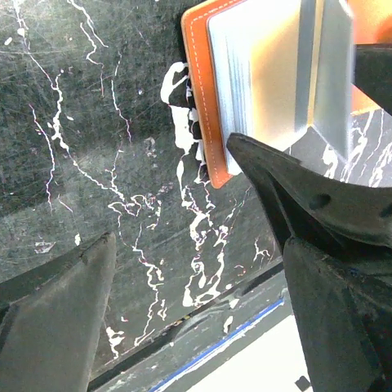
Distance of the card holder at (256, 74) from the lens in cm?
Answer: About 18.2 cm.
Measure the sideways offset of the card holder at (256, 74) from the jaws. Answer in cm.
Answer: Right: 2.9 cm.
